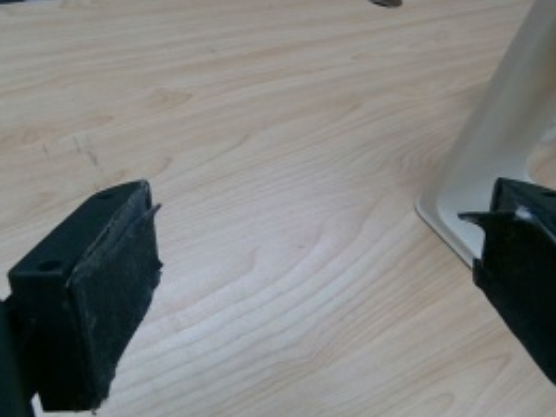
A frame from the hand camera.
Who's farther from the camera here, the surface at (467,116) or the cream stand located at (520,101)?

The surface at (467,116) is further.

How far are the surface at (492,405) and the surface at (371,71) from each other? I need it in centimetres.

About 31.3 cm apart.

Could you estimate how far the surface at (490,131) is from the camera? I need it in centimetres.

Close to 27.2 cm.

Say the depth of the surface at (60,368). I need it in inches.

That's 2.9 in.

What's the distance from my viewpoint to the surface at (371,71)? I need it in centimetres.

About 44.7 cm.

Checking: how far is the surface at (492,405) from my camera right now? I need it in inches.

I'd say 9.7 in.

